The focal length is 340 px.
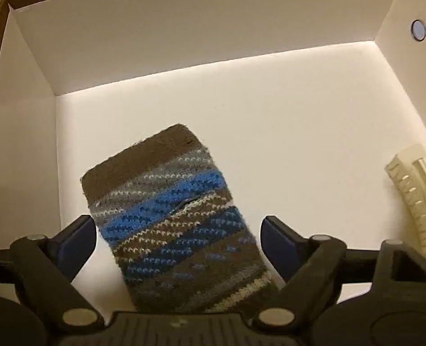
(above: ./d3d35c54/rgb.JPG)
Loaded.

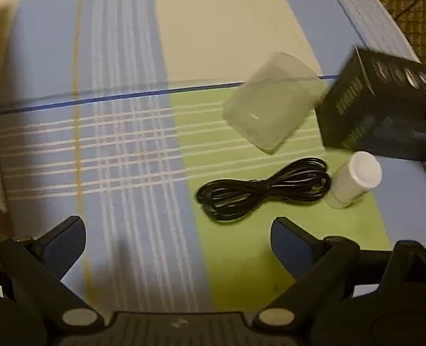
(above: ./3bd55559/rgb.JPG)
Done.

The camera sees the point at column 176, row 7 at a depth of 12 inches.
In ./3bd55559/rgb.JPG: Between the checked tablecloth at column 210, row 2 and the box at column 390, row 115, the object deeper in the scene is the checked tablecloth.
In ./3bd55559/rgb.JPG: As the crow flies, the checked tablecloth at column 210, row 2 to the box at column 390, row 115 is 8 inches.
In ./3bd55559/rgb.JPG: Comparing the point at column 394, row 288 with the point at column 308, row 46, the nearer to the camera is the point at column 394, row 288.
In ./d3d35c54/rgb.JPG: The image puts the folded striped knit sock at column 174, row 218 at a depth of 8 inches.
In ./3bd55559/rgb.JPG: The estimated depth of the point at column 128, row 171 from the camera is 9 inches.
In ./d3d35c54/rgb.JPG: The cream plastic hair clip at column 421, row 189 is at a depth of 9 inches.
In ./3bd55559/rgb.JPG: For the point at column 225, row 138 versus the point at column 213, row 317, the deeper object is the point at column 225, row 138.
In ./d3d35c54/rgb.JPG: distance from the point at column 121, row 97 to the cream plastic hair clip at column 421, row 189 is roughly 10 inches
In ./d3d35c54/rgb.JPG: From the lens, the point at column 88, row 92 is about 11 inches away.
